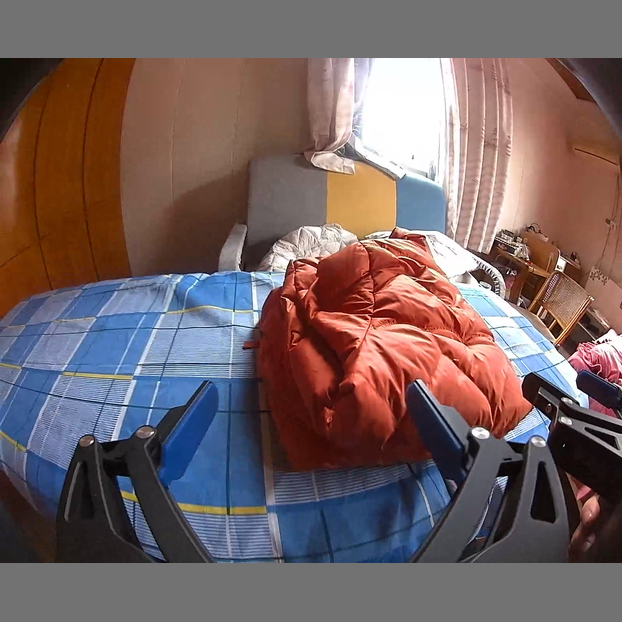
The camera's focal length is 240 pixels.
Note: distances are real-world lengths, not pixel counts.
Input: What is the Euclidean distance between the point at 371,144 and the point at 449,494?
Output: roughly 61 inches
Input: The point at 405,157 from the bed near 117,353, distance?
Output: roughly 69 inches
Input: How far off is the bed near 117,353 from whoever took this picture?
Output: roughly 11 inches
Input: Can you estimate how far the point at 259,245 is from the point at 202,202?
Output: roughly 22 inches
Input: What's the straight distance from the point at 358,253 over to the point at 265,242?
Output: roughly 35 inches
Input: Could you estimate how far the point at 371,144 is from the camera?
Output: roughly 44 inches
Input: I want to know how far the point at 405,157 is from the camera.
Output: roughly 49 inches
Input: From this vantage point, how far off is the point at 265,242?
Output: roughly 42 inches
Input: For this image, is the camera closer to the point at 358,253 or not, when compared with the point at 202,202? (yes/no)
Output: yes
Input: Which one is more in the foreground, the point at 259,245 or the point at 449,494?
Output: the point at 449,494
